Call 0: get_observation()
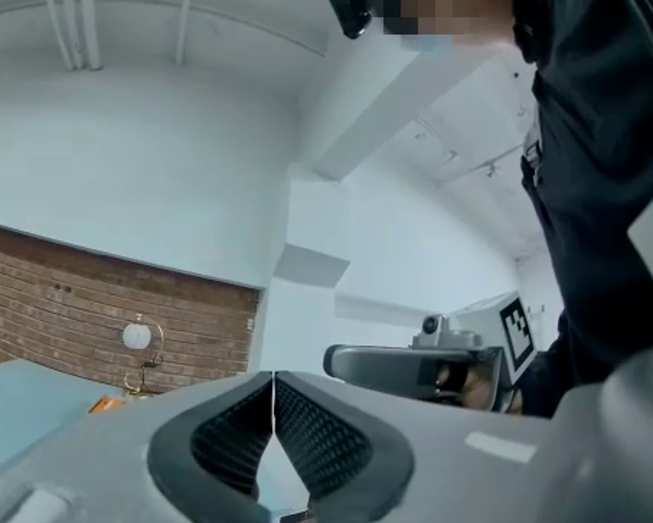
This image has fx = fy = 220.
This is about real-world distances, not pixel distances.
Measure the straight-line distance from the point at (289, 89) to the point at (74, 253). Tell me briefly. They're about 211.8 centimetres apart.
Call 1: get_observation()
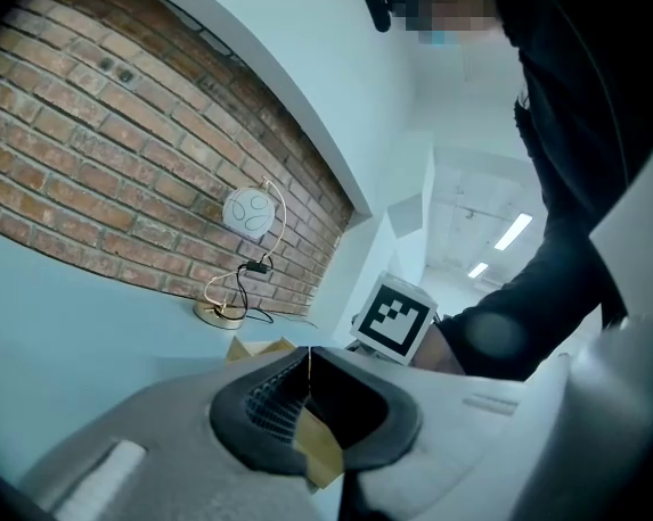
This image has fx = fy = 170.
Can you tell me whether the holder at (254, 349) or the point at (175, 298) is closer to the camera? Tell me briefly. Looks like the holder at (254, 349).
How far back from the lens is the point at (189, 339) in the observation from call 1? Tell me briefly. Its depth is about 26.7 centimetres.
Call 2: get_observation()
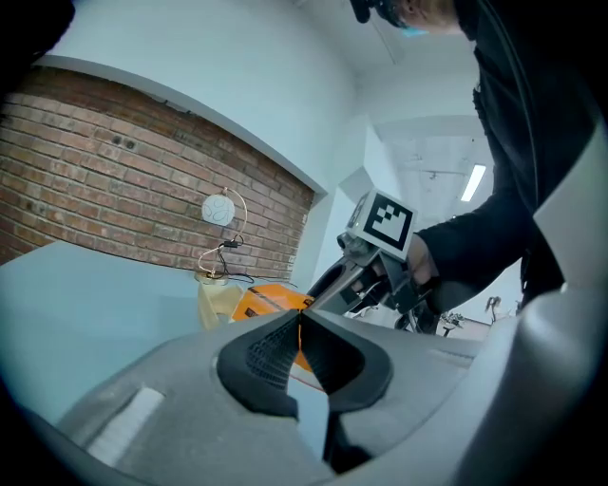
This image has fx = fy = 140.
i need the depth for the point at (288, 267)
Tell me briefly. The camera is 103.0 centimetres from the point at (288, 267).
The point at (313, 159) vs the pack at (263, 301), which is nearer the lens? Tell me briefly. Going with the pack at (263, 301).
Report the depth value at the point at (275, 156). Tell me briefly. Somewhere near 69.4 centimetres.
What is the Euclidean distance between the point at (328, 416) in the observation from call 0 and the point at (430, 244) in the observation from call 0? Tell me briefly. I'd say 250.5 centimetres.
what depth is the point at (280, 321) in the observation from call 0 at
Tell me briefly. Roughly 110.7 centimetres.
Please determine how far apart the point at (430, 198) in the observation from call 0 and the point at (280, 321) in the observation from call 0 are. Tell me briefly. About 239.5 centimetres apart.
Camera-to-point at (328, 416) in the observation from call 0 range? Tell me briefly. I'd estimate 6.5 centimetres.
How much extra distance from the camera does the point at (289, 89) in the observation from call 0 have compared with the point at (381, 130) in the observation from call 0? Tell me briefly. Approximately 65.4 centimetres.
